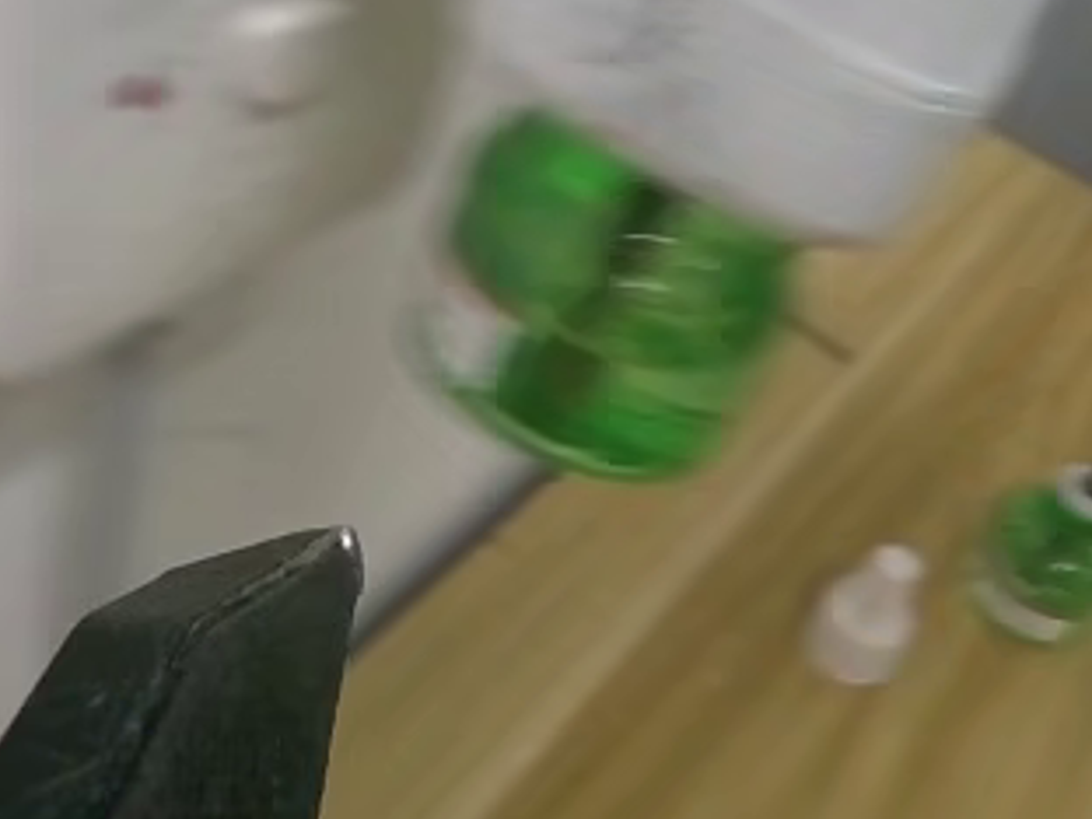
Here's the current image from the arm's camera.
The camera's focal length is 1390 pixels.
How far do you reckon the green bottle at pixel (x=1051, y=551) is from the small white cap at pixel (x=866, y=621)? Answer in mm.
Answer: Best guess: 70 mm.
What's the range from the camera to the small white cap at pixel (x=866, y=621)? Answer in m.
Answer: Close to 0.391 m.
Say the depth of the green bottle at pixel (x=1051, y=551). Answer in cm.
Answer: The camera is 42.3 cm from the green bottle at pixel (x=1051, y=551).
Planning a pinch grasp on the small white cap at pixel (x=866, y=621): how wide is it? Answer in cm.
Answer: Best guess: 2.7 cm.
